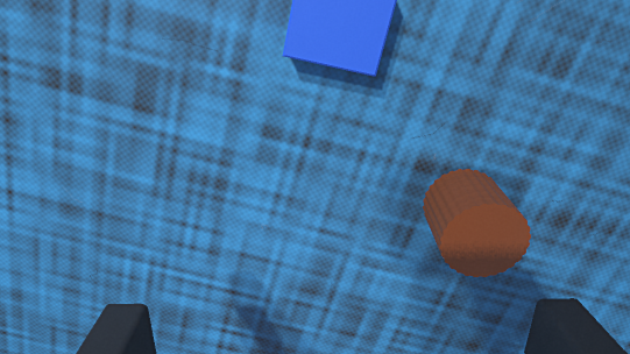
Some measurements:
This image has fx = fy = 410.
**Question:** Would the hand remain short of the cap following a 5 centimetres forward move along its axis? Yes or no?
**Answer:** No.

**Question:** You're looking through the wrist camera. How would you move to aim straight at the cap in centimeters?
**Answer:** right by 4.3, then up by 1.6

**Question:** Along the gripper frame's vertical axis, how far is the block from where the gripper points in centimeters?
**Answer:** up by 7.4

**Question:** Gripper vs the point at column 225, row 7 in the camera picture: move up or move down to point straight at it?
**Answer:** up

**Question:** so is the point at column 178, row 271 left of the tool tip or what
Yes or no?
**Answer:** Yes.

